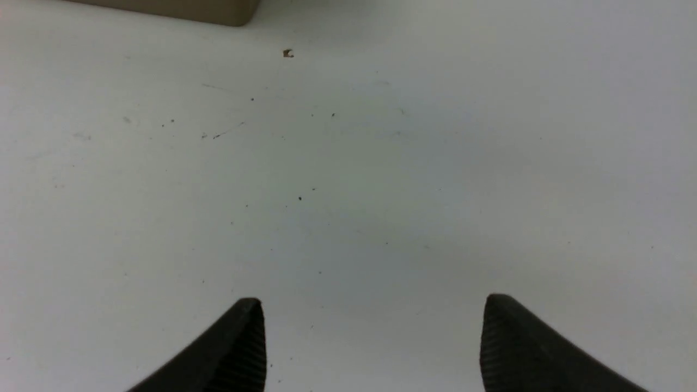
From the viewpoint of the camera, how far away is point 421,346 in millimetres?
261

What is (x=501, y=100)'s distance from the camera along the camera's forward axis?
37.2 centimetres

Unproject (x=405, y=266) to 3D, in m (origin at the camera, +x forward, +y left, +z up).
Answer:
(0.287, -0.027, -0.036)

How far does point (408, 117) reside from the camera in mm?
358

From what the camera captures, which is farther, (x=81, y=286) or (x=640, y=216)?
(x=640, y=216)

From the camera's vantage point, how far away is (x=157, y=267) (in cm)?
28.3

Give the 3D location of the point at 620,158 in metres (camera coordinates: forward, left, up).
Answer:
(0.343, -0.181, 0.032)

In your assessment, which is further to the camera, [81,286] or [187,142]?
[187,142]

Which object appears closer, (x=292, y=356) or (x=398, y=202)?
(x=292, y=356)

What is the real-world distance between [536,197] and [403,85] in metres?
0.131

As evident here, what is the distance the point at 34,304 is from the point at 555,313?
0.932 ft

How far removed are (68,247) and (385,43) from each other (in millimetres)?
274

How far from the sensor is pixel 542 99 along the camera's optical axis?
0.373 m

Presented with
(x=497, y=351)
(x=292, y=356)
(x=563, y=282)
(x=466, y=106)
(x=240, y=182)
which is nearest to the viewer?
(x=497, y=351)

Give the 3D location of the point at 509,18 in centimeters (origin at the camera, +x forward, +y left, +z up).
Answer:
(43.2, -13.1, 16.2)

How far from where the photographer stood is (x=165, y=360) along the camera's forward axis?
253 mm

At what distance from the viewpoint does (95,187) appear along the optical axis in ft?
1.028

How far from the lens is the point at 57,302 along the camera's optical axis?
26.9 centimetres

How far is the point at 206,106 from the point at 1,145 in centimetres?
13.5

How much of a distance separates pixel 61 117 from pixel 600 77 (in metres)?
0.403

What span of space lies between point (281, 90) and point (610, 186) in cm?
23.9

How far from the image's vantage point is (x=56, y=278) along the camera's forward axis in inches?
10.90

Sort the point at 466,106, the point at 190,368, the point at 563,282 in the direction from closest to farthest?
the point at 190,368 < the point at 563,282 < the point at 466,106
